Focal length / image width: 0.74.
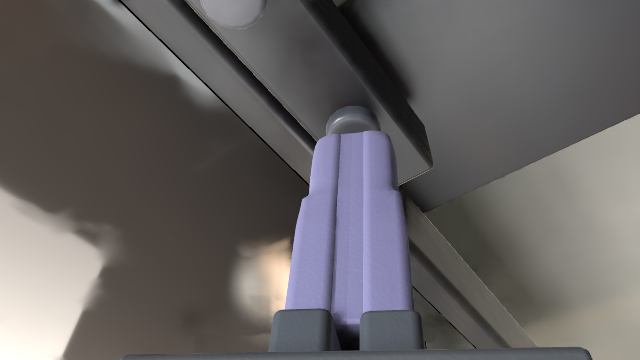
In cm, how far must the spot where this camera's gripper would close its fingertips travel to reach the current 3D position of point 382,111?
1.8

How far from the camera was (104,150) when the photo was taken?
149 millimetres

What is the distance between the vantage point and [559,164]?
1.461 feet

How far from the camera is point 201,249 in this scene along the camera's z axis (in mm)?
180

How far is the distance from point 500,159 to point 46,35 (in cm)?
16.2

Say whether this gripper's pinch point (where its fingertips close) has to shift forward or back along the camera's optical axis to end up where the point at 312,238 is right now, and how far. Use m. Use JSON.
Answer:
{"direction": "back", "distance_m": 0.031}

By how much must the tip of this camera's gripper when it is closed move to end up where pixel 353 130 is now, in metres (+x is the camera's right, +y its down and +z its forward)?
(0.000, -0.008, 0.006)

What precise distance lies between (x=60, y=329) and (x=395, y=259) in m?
0.193

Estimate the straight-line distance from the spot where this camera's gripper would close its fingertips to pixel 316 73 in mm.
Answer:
25

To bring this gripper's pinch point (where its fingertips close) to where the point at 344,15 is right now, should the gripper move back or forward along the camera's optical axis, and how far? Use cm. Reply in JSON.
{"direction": "forward", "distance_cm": 2.5}

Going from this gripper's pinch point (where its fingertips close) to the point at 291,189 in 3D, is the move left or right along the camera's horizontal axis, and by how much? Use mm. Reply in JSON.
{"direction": "left", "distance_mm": 19}

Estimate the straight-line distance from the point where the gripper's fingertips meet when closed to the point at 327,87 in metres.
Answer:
0.021

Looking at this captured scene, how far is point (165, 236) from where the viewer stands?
17.6cm

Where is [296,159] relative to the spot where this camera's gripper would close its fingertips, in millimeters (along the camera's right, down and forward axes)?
(-17, 0, 22)

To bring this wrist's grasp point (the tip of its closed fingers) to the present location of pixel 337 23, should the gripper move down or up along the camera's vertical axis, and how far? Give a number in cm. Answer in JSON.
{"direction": "up", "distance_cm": 3.7}

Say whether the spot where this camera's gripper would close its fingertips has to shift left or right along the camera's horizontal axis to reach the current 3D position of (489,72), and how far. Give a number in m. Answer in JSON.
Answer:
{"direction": "right", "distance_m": 0.049}

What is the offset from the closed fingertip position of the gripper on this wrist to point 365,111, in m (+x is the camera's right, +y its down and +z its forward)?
(0.003, -0.013, 0.005)

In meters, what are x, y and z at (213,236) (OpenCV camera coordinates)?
(-0.039, 0.021, 0.175)

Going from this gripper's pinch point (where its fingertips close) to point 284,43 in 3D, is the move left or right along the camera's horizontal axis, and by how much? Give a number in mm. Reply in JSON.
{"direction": "left", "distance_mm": 19}

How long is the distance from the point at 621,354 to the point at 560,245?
280mm
